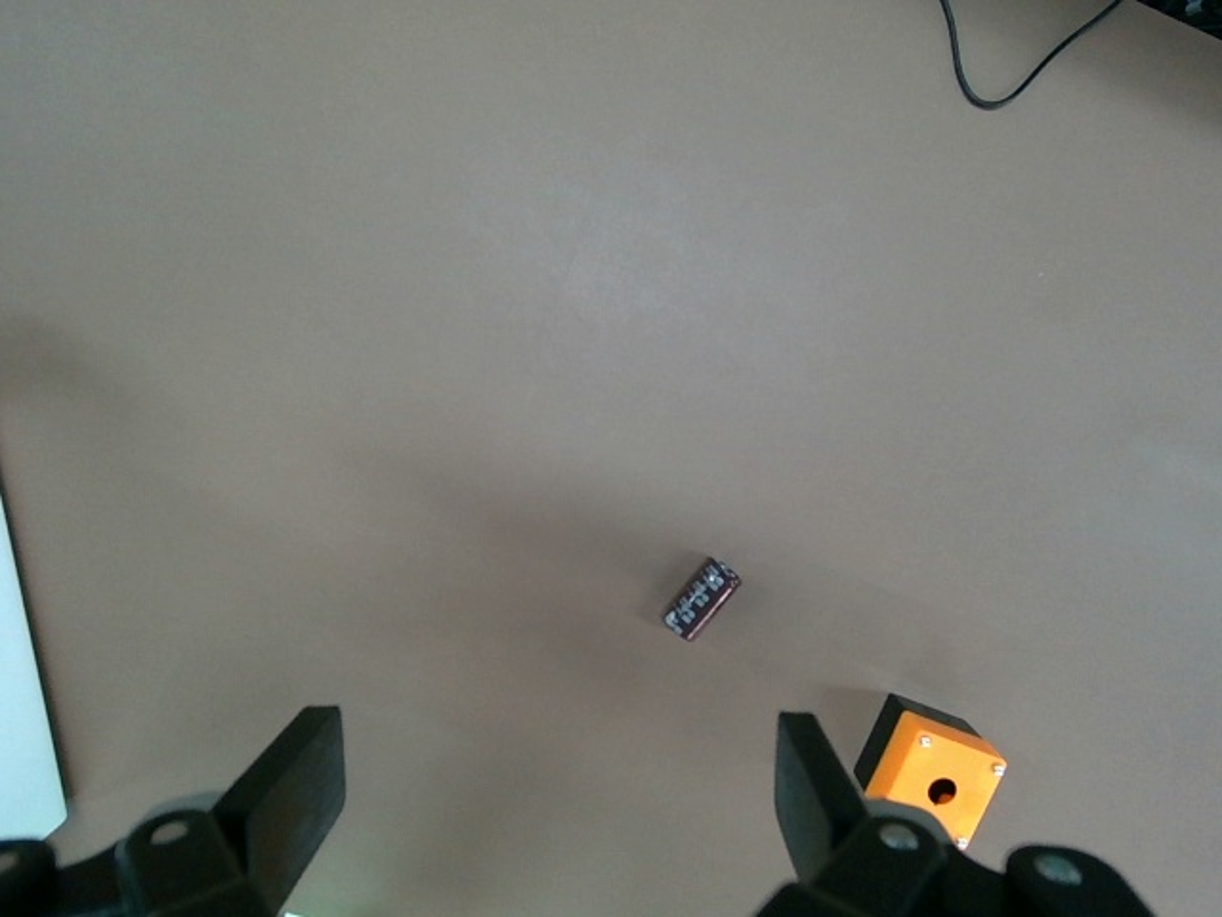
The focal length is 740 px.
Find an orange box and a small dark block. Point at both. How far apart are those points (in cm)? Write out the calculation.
Orange box: pixel (930, 774), depth ≈ 54.2 cm
Small dark block: pixel (701, 600), depth ≈ 57.1 cm
Gap across the image ≈ 20.7 cm
Depth gap = 57.1 - 54.2 = 2.9 cm
Total distance = √(gap across the image² + depth gap²) = √(20.7² + 2.9²) = 20.9 cm
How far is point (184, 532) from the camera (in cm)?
58.9
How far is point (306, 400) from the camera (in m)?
0.574
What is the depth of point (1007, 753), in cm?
60.5
